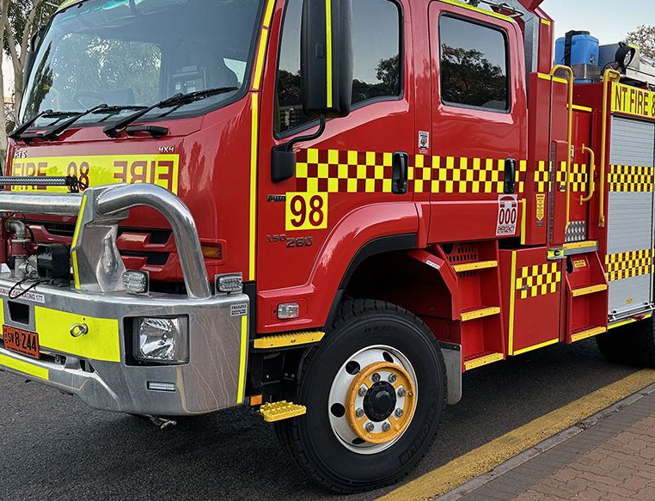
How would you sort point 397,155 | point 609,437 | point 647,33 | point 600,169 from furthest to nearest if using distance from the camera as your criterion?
point 647,33
point 600,169
point 609,437
point 397,155

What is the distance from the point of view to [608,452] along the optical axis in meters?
4.30

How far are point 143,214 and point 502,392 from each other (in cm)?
349

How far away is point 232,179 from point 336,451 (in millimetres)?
1514

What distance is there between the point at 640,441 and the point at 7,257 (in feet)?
13.0

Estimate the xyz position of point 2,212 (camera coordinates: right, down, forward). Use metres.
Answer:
(-1.79, -0.21, 3.94)

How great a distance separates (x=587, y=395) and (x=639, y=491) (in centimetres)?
185

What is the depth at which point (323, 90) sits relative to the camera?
3234 millimetres

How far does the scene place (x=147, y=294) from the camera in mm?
3237

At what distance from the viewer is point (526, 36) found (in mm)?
4874

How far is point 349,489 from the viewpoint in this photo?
3.77 meters

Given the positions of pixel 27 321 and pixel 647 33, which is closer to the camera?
pixel 27 321

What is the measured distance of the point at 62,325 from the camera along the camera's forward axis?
3342 millimetres

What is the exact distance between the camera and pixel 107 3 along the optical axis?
4033 mm

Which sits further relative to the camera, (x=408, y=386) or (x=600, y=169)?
(x=600, y=169)

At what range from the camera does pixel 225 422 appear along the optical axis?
4925 mm

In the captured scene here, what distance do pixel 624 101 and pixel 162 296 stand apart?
4.15 meters

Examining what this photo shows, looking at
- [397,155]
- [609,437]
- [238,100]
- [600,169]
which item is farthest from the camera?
[600,169]

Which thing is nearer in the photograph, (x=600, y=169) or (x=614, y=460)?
(x=614, y=460)

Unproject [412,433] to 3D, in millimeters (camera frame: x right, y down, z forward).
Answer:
(472, 1016, 3980)

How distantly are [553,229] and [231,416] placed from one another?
262 centimetres

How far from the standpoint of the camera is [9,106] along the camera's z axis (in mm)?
18968

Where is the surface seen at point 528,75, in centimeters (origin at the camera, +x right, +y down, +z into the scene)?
(138, -121, 483)
